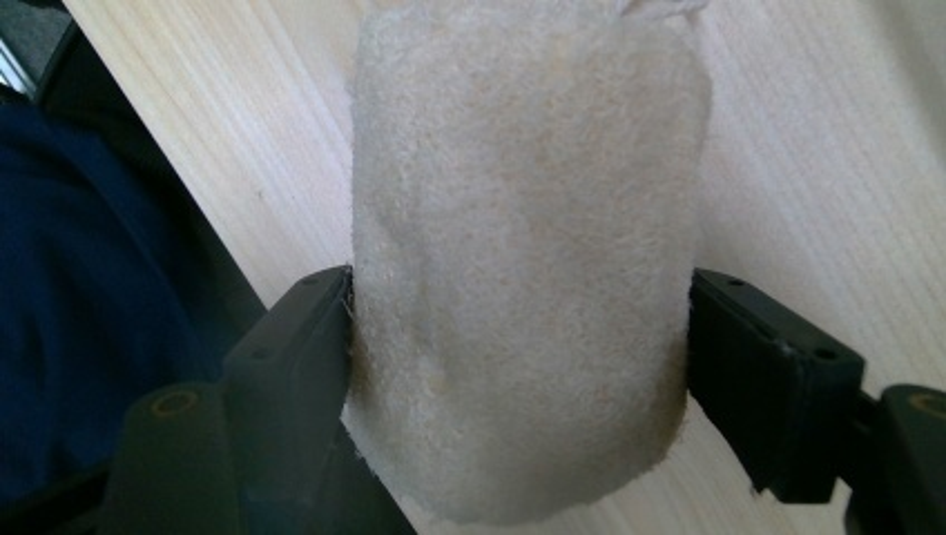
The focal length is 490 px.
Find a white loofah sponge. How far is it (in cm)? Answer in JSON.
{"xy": [534, 99], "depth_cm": 6.2}
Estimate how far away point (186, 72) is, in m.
0.146
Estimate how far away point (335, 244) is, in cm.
14.5
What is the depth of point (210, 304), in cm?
23.7
